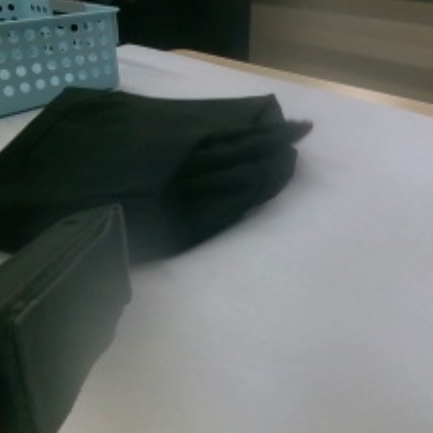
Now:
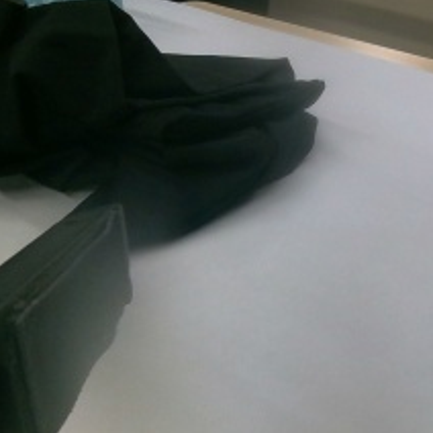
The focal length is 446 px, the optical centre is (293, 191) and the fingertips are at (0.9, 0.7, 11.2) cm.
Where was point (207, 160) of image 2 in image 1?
[201, 186]
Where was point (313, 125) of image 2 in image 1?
[293, 156]
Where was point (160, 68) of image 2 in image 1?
[157, 107]
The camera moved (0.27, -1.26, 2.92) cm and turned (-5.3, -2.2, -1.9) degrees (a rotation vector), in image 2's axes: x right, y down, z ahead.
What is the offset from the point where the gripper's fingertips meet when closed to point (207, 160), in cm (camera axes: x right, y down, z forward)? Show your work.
Same point in image 1: (201, 186)
Lens distortion: small
Corrected for the turn = (201, 186) rotated by (5.3, 2.2, 1.9) degrees = (219, 142)
Disparity in y = 142 - 160 = -18 px
Pixels from centre = 142 - 191 = -49 px
Depth = (focal length * move down - pixels from centre * move ahead) / disparity = (446 * (-1.26) - (-49) * 2.92) / (-18) = (-561.96 - (-143.08)) / (-18) = -418.88 / (-18) = 23.3 cm
Right of the camera = (x - centre x) * depth / focal length = (207 - 293) * 23.3 / 446 = -4.5 cm
Down from the camera = (y - centre y) * depth / focal length = (160 - 191) * 23.3 / 446 = -1.6 cm
Offset = (right, down, depth) - fingertips = (-4.5, -1.6, 23.3) - (0.9, 0.7, 11.2) = (-5.4, -2.3, 12.1) cm
Is that point where the fingertips would close? no
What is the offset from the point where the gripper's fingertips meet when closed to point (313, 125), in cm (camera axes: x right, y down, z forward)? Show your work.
Same point in image 1: (293, 156)
Lens distortion: small
Corrected for the turn = (293, 156) rotated by (5.3, 2.2, 1.9) degrees = (312, 114)
Disparity in y = 114 - 125 = -11 px
Pixels from centre = 114 - 191 = -77 px
Depth = (focal length * move down - pixels from centre * move ahead) / disparity = (446 * (-1.26) - (-77) * 2.92) / (-11) = (-561.96 - (-224.84)) / (-11) = -337.12 / (-11) = 30.6 cm
Right of the camera = (x - centre x) * depth / focal length = (313 - 293) * 30.6 / 446 = 1.4 cm
Down from the camera = (y - centre y) * depth / focal length = (125 - 191) * 30.6 / 446 = -4.5 cm
Offset = (right, down, depth) - fingertips = (1.4, -4.5, 30.6) - (0.9, 0.7, 11.2) = (0.5, -5.2, 19.4) cm
Is that point where the fingertips would close? no
